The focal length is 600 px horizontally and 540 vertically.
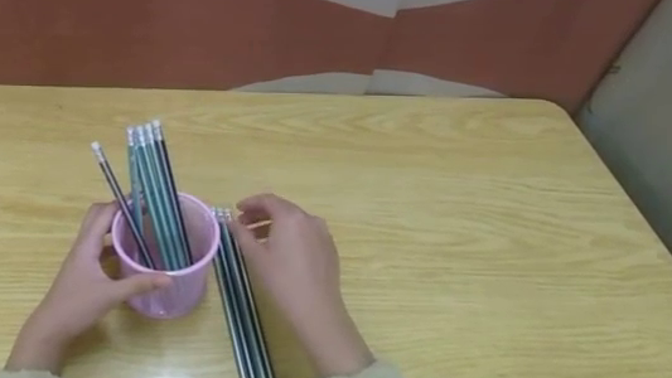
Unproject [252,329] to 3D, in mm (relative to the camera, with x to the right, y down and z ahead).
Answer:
(-74, 136, 555)

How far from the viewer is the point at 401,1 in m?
0.683

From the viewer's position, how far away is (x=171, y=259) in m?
0.538

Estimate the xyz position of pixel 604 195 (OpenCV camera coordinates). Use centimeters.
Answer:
(27.8, -0.1, 78.1)

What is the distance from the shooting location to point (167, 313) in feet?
1.829

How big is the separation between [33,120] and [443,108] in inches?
20.35

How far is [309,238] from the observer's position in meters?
0.488

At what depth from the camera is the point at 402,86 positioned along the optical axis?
81.3 centimetres

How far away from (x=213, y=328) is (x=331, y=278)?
0.143 meters

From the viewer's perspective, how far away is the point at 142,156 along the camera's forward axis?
1.621 feet

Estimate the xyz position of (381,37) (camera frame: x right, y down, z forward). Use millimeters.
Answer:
(56, -197, 730)

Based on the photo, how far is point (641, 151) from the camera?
787 millimetres

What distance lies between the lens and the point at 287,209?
1.637 feet

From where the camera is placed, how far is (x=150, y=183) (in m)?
0.508
